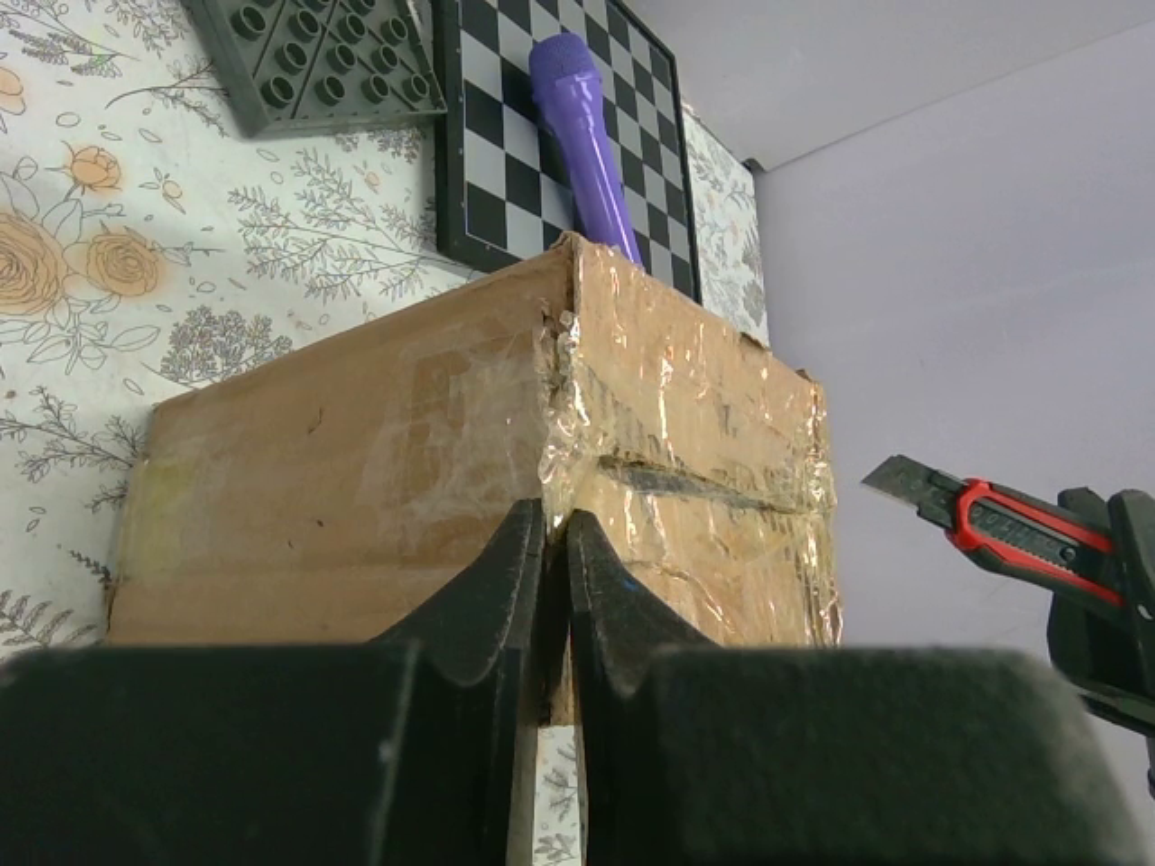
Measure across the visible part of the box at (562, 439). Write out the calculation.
Actual span ≈ 25.5 cm
Opposite edges: (148, 439), (825, 439)
Span in the image = 825 − 148 = 677 px
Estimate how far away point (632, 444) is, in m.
0.166
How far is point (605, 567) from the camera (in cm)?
10.8
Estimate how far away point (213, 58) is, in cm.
32.8
